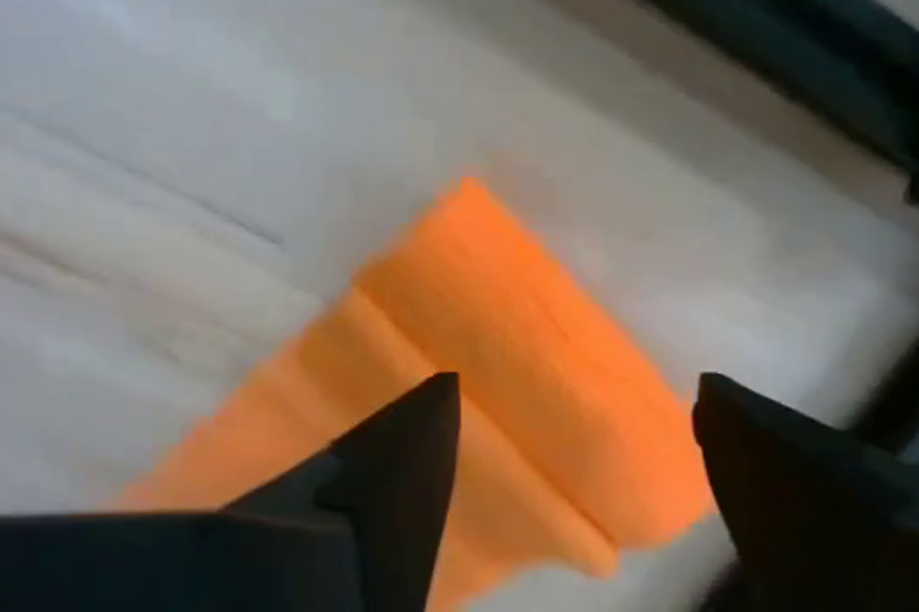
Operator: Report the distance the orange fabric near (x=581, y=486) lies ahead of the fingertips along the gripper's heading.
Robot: 2.9cm.
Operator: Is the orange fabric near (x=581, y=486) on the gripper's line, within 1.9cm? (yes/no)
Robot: No.
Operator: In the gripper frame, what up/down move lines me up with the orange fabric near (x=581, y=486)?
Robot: Down: 4.5cm.
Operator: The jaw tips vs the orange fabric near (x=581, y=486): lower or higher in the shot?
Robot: Higher.
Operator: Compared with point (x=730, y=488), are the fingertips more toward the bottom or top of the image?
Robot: Top.
